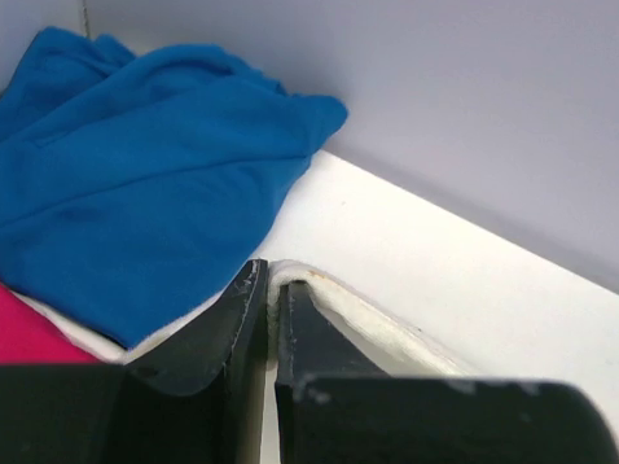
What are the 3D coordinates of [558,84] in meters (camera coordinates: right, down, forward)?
(0.211, -0.125, 0.433)

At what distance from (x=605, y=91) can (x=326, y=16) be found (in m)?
0.243

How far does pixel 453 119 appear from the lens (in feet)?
1.663

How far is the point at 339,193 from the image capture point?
584 millimetres

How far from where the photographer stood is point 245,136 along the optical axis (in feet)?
1.546

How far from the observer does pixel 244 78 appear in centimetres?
49.1

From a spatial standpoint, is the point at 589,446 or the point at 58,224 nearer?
the point at 589,446

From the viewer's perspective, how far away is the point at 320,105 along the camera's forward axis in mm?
508

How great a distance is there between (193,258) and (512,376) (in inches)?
13.97

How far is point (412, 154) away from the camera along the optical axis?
57.2 centimetres

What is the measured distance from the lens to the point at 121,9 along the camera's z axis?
1.720 feet

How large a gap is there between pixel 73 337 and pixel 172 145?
0.597ft

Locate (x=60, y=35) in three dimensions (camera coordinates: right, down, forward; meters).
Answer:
(-0.245, -0.193, 0.483)

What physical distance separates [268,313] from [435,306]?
0.472 m

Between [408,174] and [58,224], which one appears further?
[408,174]

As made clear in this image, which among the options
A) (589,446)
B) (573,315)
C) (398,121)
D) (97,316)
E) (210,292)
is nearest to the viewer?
(589,446)

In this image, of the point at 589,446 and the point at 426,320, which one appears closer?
the point at 589,446

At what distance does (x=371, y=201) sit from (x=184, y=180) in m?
0.232

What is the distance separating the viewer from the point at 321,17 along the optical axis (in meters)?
0.453

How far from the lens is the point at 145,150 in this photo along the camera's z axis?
0.440 meters

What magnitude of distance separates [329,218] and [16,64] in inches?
13.70

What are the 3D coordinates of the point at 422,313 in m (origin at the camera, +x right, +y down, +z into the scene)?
(0.120, 0.086, 0.549)

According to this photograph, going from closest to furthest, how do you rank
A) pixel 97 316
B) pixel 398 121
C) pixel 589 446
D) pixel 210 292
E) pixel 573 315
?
pixel 589 446 < pixel 97 316 < pixel 210 292 < pixel 398 121 < pixel 573 315
